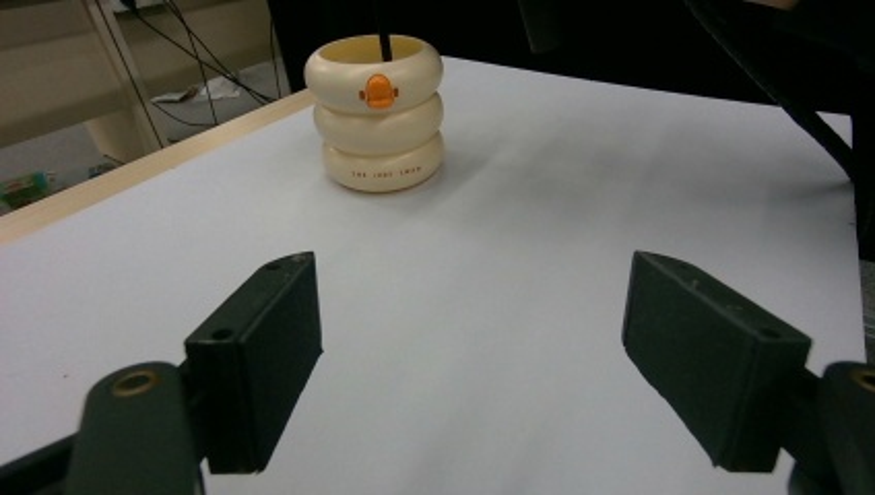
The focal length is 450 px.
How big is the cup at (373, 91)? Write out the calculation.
Real size ~ 12.8 cm
Edge pixels: (373, 36), (373, 190)
Size in pixels = 190 - 36 = 154 px
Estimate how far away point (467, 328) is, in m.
0.248
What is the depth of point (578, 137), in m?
0.433
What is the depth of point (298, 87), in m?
1.341
